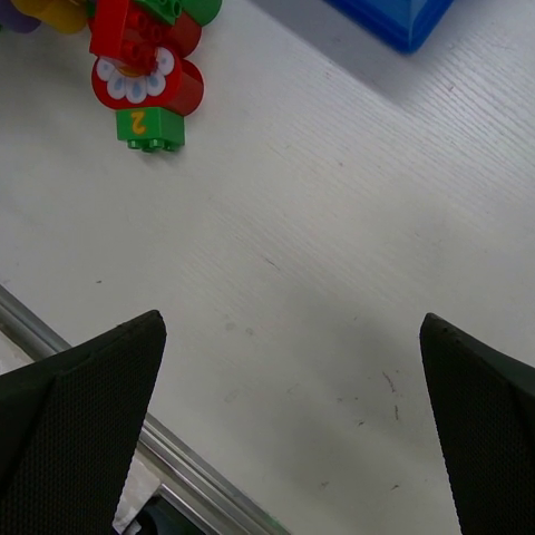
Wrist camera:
Looking at the picture, is the blue tray at column 404, row 22 down or up from the green brick at column 148, row 128? Just say which. Answer in JSON.
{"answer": "up"}
From the camera's view, to reach the blue tray at column 404, row 22, which way must the green brick at column 148, row 128 travel horizontally? Answer in JSON.
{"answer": "right"}
Does the green brick at column 148, row 128 measure under 0.5 inches across? Answer in JSON.
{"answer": false}
